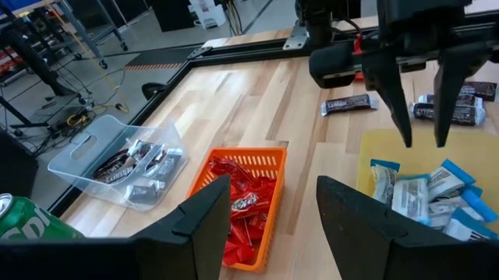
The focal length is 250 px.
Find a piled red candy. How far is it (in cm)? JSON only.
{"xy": [252, 190], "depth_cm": 31.6}
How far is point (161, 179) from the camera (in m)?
0.411
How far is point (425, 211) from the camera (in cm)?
24.4
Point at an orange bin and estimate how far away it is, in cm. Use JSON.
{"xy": [262, 160], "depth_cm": 34.2}
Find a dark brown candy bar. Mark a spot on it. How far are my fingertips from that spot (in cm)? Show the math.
Where the fingertips would meet: pixel (275, 186), depth ≈ 11.0 cm
Dark brown candy bar: pixel (357, 102), depth ≈ 41.9 cm
Forward = object depth - fingertip depth = 41.9 - 11.0 = 30.9 cm
Right of the fingertips ≈ 16.6 cm
Down from the fingertips ≈ -8.6 cm
Straight-line distance = sqrt(forward^2 + right^2 + down^2) = sqrt(30.9^2 + 16.6^2 + (-8.6)^2) = 36.1 cm
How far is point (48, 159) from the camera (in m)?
2.458
